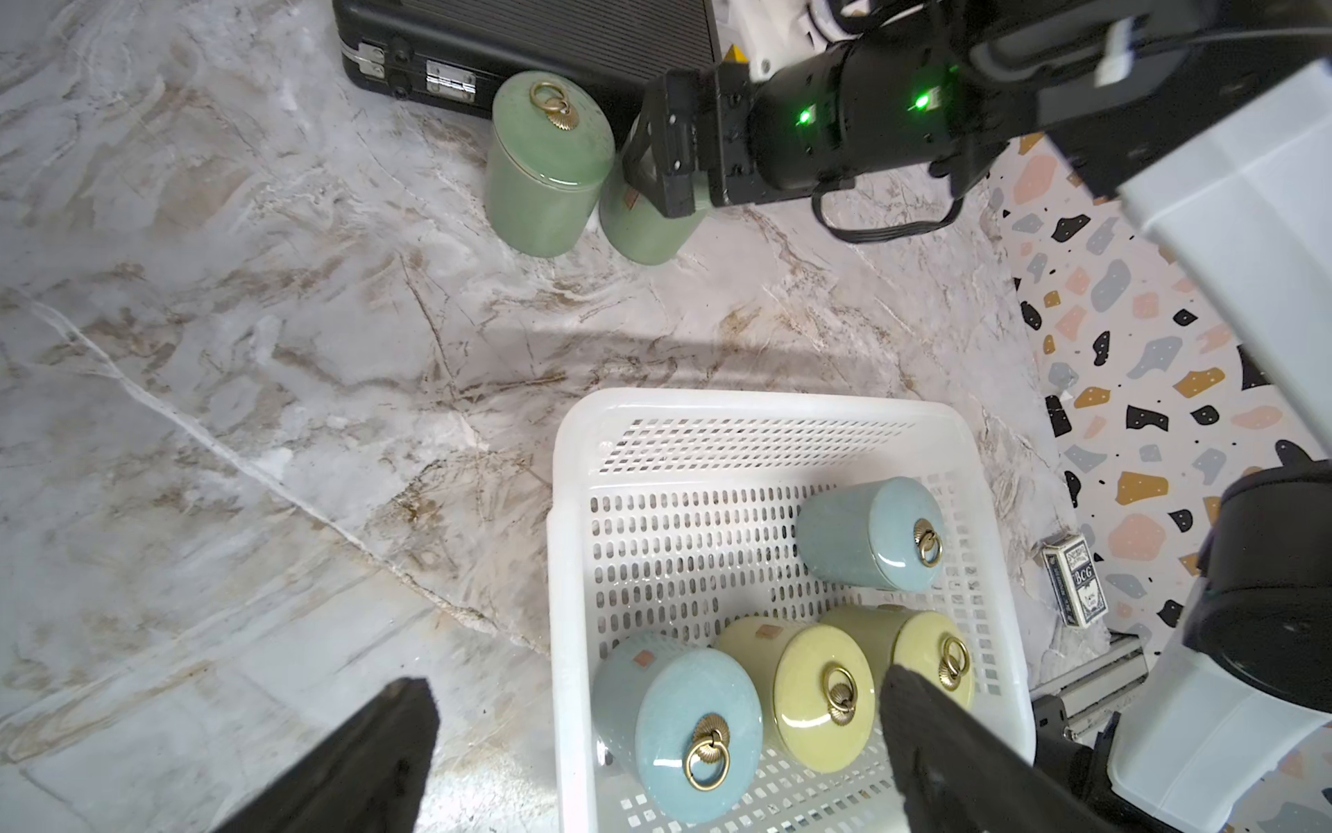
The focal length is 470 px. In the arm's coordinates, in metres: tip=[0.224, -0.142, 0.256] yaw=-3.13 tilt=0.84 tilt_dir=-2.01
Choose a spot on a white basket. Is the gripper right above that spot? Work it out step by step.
White basket: pixel (570, 577)
Spot straight below the gripper: (498, 610)
Offset right in the image ≈ 0.018 m
Offset up in the image ≈ 0.020 m
Image right, in the arm's axes = (cos(yaw), sin(yaw)) = (cos(-3.13), sin(-3.13)) = (-1.000, -0.012)
Image up, in the arm's axes = (-sin(yaw), cos(yaw)) = (0.012, -1.000)
Move = offset right · image right + offset up · image up = 0.018 · (-1.000, -0.012) + 0.020 · (0.012, -1.000) = (-0.018, -0.020) m
Goal = tip + move = (0.224, -0.142) + (-0.018, -0.020) = (0.206, -0.162) m
Distance to move = √((-0.018)² + (-0.020)²) = 0.027 m
Lined up (within 0.02 m)? 0.027 ≥ 0.02, so no
